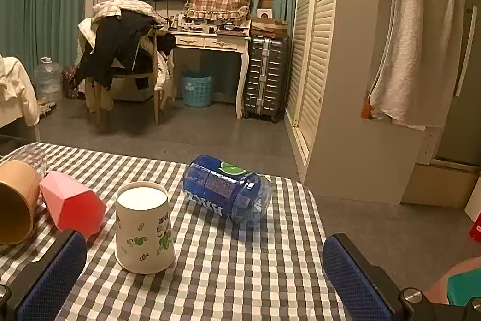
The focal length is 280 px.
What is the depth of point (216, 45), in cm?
225.1
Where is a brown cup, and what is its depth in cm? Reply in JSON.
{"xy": [4, 202], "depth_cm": 31.8}
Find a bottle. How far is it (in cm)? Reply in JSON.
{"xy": [237, 193], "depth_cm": 34.3}
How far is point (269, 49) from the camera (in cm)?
218.1
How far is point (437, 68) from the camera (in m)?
0.962
